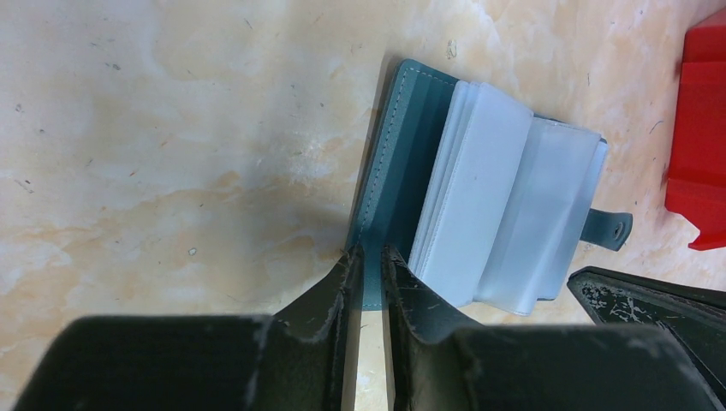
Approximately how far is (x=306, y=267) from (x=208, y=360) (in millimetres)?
115

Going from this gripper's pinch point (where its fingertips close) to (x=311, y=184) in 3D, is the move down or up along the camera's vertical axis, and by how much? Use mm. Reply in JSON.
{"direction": "up", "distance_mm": 27}

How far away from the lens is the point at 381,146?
0.464ft

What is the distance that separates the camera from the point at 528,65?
177 millimetres

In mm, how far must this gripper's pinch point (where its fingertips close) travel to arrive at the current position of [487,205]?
57

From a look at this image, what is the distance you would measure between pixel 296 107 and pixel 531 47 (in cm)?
12.1

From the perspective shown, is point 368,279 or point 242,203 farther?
point 368,279

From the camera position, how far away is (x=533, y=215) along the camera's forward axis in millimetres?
179

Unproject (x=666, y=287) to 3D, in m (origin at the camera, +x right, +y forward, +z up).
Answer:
(0.131, 0.161, -0.036)

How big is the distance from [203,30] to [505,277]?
0.542 ft

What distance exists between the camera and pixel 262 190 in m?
0.126

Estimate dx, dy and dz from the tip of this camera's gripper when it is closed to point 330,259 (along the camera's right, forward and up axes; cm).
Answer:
(-1.5, 0.0, -0.2)

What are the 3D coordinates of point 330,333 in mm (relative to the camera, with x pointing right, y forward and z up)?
(-7, 65, -23)

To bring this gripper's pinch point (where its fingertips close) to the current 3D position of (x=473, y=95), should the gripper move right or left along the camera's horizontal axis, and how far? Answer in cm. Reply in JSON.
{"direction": "right", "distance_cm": 3.8}

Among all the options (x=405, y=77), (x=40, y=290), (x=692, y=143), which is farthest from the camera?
(x=692, y=143)

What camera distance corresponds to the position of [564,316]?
27.5cm

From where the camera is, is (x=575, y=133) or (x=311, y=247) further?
(x=575, y=133)

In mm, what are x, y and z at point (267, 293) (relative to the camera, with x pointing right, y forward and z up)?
(-38, 139, -33)

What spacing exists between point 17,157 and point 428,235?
125 millimetres

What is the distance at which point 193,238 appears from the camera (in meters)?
0.119

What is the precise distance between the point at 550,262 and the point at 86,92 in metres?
0.197

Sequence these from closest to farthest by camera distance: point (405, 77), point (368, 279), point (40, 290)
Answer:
point (40, 290) → point (405, 77) → point (368, 279)

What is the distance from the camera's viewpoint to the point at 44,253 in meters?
0.099

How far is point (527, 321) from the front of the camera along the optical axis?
248 mm

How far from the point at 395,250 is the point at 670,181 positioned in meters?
0.286

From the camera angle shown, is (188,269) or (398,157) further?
(398,157)

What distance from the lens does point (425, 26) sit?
141 mm
